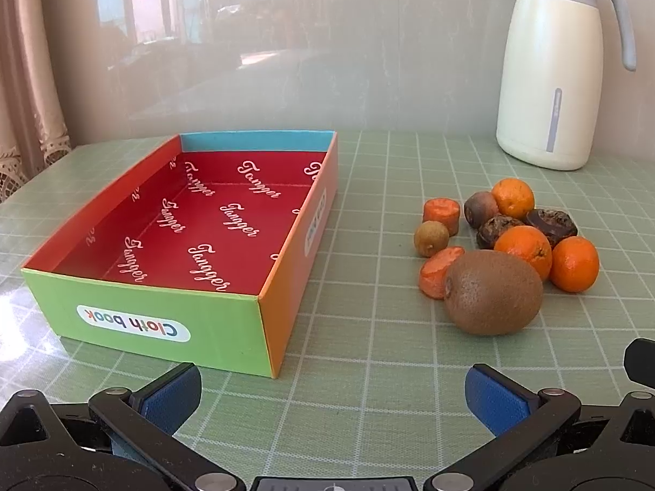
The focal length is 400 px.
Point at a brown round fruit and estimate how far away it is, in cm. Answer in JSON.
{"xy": [432, 236], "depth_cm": 28.2}
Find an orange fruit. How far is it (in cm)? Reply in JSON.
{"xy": [528, 244], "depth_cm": 24.2}
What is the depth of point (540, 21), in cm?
34.6
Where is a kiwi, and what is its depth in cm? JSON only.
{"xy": [492, 292], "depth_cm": 21.0}
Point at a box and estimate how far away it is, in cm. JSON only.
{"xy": [189, 260], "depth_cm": 29.8}
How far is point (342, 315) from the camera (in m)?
0.251
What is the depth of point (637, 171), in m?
0.436
